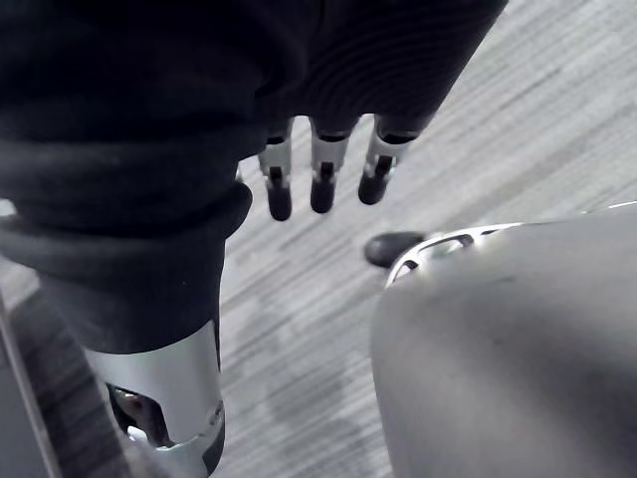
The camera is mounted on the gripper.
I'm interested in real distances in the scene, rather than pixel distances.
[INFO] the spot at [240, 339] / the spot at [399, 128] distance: 59.7 cm
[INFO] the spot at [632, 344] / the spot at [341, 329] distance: 49.1 cm
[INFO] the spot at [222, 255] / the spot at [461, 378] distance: 10.6 cm
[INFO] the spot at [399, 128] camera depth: 10.6 cm
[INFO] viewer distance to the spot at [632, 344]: 9.4 cm
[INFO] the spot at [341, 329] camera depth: 56.8 cm
